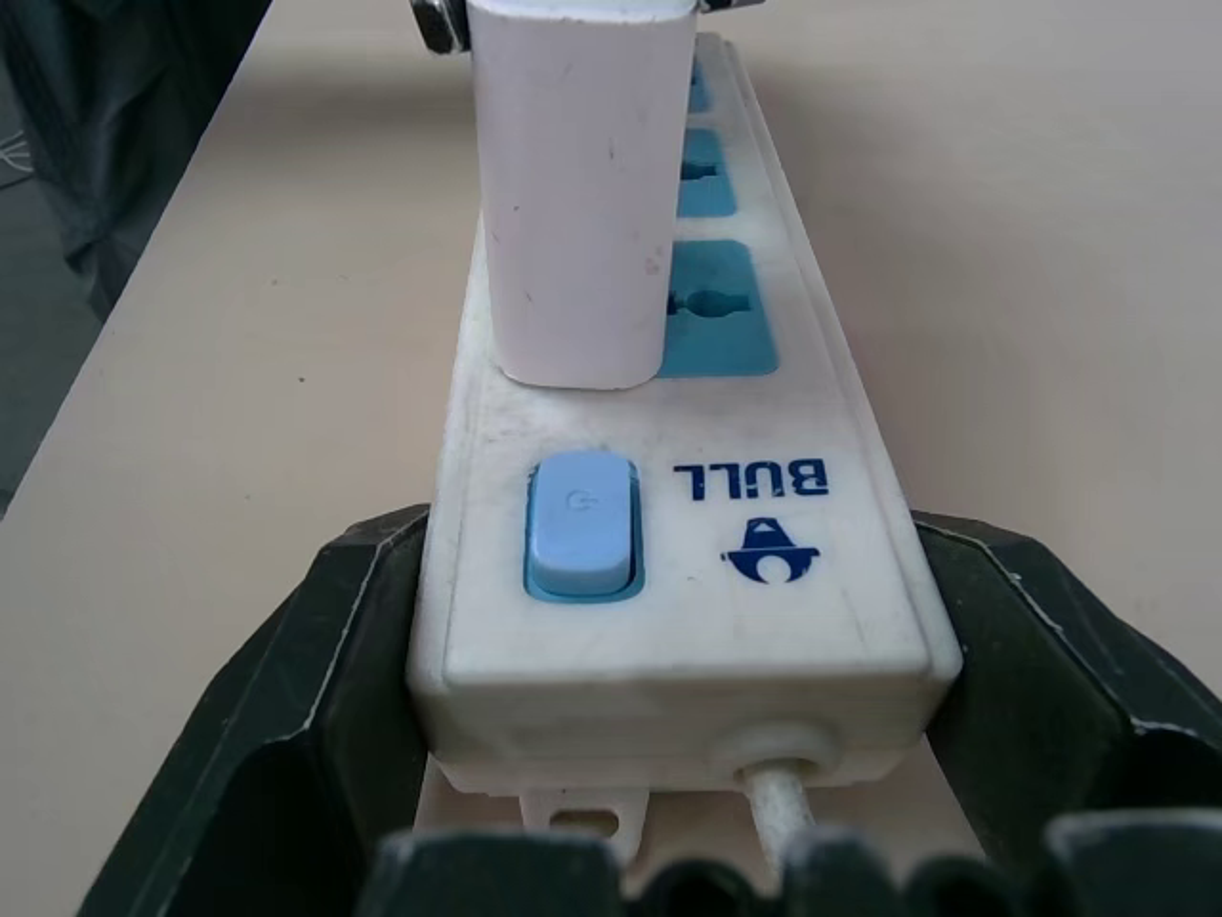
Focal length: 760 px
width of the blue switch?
Something like 1.1cm.
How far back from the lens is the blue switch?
Maybe 8.0cm.
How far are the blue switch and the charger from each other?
roughly 3.5cm
